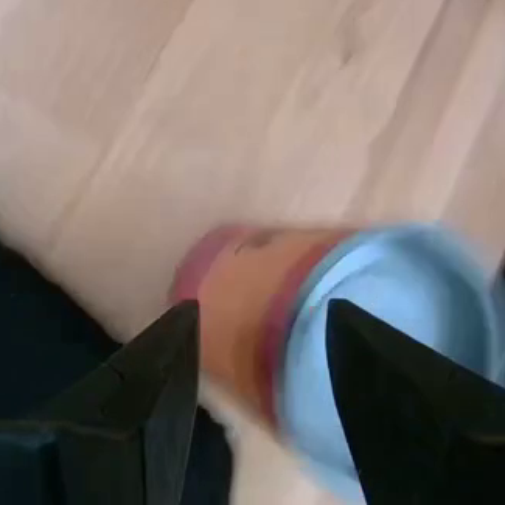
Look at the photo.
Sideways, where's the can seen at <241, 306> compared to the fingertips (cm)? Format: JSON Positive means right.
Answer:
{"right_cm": -0.3}
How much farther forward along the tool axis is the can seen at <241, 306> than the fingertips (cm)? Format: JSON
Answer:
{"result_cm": 2.1}
